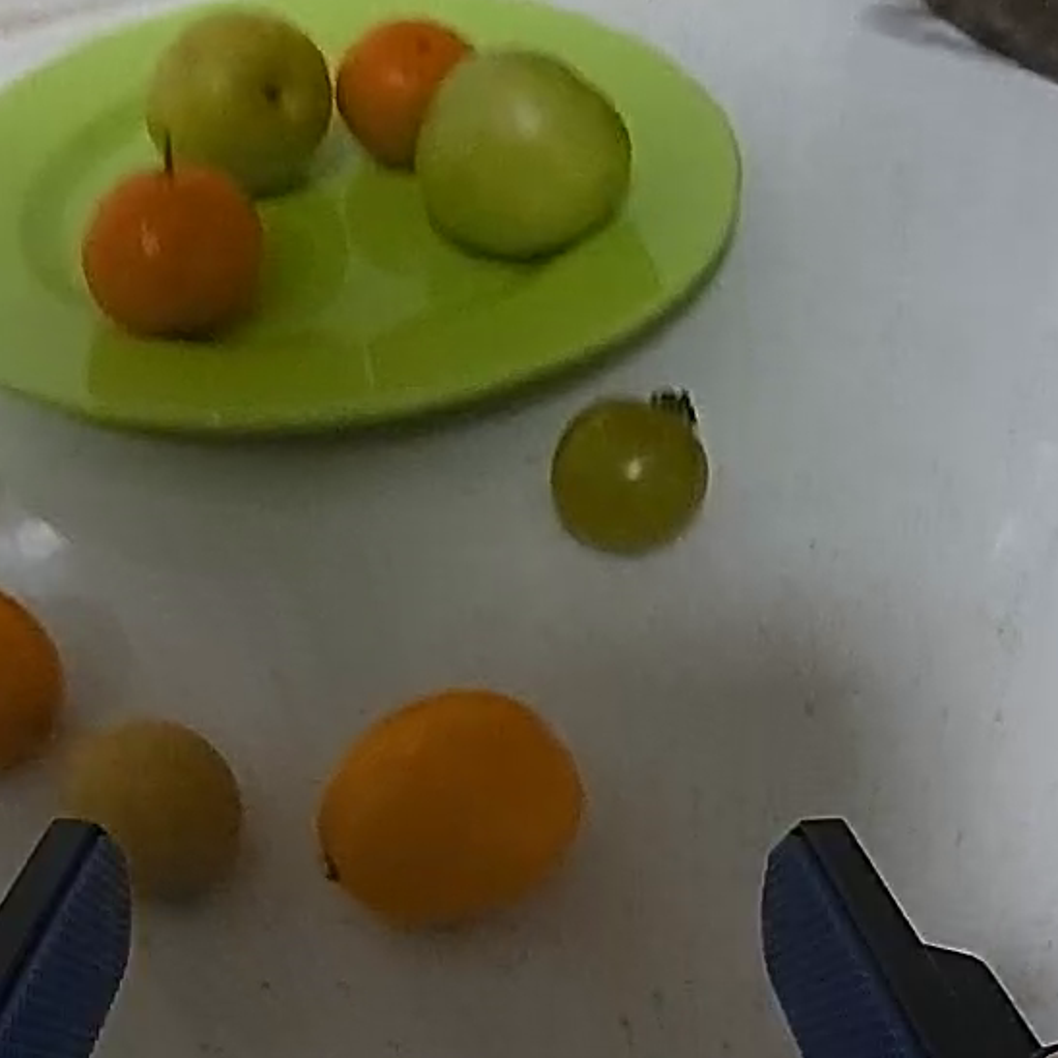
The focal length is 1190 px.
Mirror the photo across its vertical centre line. From the smaller yellowish fruit at (155, 786), which way is the green apple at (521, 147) now, left or right?
=> left
If the green apple and the smaller yellowish fruit at (155, 786) were packed into a tray keeping their left-to-right order from the photo, which end would the green apple go in, left or right?
=> right
Turn the image a quarter turn counterclockwise. Which of the smaller yellowish fruit at (155, 786) or the green apple would then be further left?
=> the green apple
Turn the image upside down: which of the green apple or the smaller yellowish fruit at (155, 786) would now appear lower?
=> the green apple
